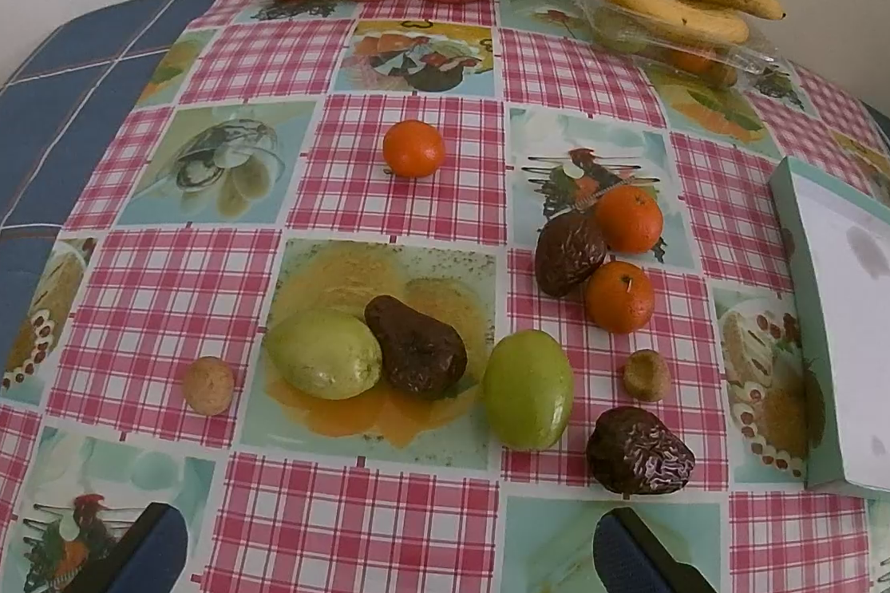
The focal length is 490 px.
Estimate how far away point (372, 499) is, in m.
0.20
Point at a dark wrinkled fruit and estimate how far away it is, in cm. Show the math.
Pixel: (424, 351)
Opposite edges: (392, 386), (427, 315)
Span in pixels = √((427 - 392)² + (386 - 315)²) = 79 px
True span ≈ 3.4 cm
Depth = focal length × true span / span in pixels = 490 × 3.4 / 79 = 21.1 cm
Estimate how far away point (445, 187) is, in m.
0.27
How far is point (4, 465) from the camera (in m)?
0.21
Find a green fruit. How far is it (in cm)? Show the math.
Pixel: (530, 373)
Opposite edges: (527, 330), (527, 449)
Span in pixels = 449 - 330 = 119 px
True span ≈ 4.8 cm
Depth = focal length × true span / span in pixels = 490 × 4.8 / 119 = 19.8 cm
